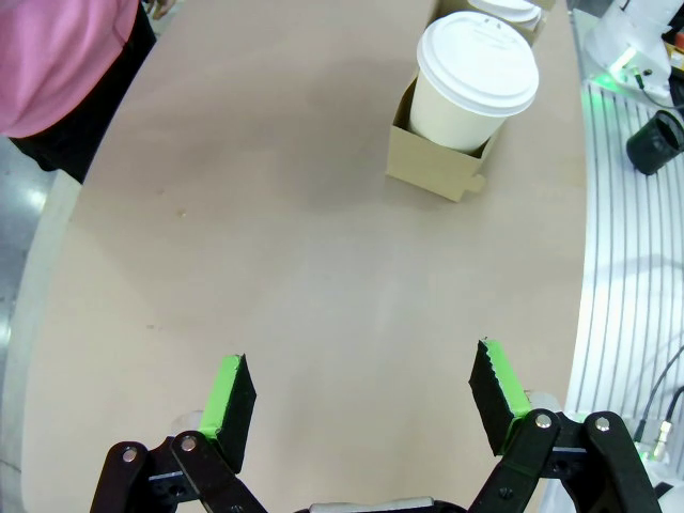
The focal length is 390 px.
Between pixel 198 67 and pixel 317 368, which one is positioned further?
pixel 198 67

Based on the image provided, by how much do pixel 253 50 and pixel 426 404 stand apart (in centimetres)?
47.4

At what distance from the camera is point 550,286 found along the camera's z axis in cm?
36.2

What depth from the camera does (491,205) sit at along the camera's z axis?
38.6 centimetres

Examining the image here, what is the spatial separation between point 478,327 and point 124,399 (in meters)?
0.38

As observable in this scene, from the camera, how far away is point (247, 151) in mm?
418

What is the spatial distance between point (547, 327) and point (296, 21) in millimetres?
497

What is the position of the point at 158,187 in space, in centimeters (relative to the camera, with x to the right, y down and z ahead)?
(-21.4, -8.7, 41.4)

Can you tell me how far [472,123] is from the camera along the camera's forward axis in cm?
25.3

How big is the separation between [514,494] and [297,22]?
0.56 metres

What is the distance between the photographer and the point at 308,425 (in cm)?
34.4

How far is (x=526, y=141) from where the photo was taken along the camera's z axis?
40.3 centimetres

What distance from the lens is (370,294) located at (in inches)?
14.60

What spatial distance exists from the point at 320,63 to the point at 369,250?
25.2 cm

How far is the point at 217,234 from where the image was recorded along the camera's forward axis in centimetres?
39.5

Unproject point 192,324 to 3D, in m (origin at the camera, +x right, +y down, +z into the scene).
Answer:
(-0.152, 0.063, 0.374)

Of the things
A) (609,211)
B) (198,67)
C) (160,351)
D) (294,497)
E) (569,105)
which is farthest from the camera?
(609,211)

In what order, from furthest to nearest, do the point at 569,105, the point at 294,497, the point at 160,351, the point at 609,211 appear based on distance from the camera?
the point at 609,211 → the point at 569,105 → the point at 160,351 → the point at 294,497

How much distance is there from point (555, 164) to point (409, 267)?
218mm

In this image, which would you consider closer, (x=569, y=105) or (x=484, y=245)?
(x=484, y=245)

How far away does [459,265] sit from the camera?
1.222 ft

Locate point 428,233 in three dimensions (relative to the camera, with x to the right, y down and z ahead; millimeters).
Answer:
(87, -29, 382)
